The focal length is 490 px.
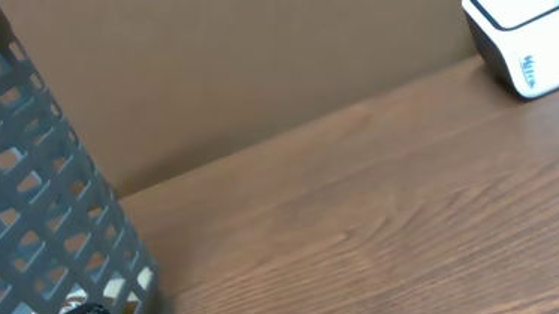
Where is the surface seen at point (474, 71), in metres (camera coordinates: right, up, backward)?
(0.227, 0.101, -0.541)

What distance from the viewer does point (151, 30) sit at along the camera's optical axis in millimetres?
643

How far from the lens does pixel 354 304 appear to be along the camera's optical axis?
13.22 inches

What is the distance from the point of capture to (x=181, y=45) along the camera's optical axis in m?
0.646

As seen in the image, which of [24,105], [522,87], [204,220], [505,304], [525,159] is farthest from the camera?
[204,220]

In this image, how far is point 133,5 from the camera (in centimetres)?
63.0

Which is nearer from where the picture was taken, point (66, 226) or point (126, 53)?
point (66, 226)

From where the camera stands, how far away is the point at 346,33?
0.598 m

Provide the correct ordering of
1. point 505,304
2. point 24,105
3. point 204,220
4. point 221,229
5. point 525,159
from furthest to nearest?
point 204,220 → point 221,229 → point 525,159 → point 24,105 → point 505,304

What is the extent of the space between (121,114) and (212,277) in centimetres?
34.6

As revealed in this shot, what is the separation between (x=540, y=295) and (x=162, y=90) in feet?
1.797

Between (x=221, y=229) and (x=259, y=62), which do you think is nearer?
(x=221, y=229)

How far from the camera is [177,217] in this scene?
0.604m

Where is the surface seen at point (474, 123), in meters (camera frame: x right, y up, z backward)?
(0.188, 0.033, -0.448)

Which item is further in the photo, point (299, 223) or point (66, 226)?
point (299, 223)

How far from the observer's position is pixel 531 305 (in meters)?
0.261

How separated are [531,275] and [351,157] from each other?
25.8cm

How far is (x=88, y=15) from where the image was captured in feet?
2.128

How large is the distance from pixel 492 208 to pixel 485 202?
0.011 meters

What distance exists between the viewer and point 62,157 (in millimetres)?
370

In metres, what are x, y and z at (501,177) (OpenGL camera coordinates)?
(0.176, -0.016, -0.364)

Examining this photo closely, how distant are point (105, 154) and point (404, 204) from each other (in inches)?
19.86

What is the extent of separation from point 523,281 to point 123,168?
24.25 inches
